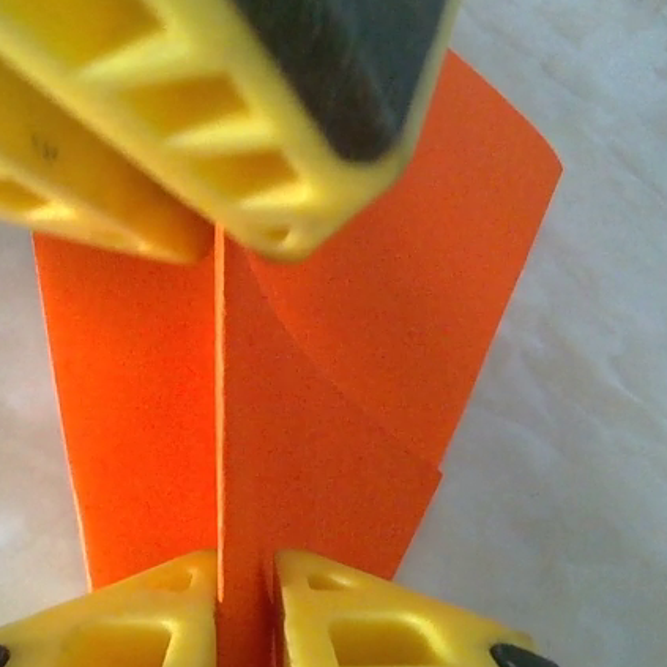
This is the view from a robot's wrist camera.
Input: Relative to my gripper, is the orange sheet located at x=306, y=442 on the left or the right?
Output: right
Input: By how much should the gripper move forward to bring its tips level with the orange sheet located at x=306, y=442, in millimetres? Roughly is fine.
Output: 30
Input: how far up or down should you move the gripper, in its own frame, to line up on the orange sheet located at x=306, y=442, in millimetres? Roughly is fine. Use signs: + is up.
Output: 5
